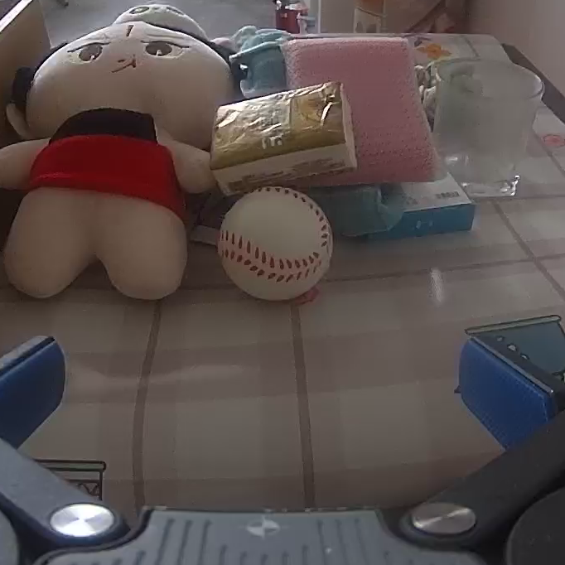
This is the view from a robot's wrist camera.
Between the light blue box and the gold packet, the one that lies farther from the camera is the light blue box.
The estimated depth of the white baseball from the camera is 300 millimeters.
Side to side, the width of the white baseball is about 58 millimeters.
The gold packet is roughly 73 millimeters across.
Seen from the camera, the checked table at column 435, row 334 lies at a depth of 288 millimeters.
